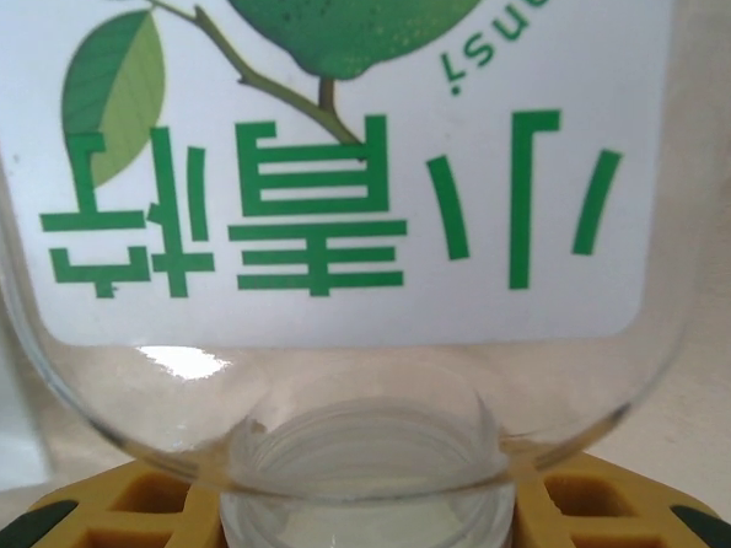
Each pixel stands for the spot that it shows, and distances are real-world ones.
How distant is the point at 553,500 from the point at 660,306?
0.09 meters

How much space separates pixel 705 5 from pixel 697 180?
0.04m

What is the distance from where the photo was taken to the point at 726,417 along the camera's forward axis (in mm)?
143

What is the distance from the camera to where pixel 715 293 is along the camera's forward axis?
0.449 ft

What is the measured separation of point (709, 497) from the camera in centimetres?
14.8

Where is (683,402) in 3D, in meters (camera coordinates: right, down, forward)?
(0.095, 0.038, 0.143)

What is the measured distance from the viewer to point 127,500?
0.07 m

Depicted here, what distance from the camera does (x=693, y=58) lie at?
12.7 centimetres

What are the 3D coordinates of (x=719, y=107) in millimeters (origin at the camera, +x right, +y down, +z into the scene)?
(95, -45, 128)

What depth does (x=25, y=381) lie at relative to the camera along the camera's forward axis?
149 mm

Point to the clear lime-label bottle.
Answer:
[348,166]

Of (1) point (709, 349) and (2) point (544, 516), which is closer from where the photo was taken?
(2) point (544, 516)

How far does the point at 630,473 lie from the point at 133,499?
7.2 centimetres

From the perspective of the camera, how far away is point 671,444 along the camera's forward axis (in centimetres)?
14.5

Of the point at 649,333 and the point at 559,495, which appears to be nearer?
the point at 559,495

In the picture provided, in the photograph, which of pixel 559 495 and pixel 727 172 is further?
pixel 727 172

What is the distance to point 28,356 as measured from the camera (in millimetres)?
148

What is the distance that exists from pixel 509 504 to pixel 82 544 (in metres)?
0.05
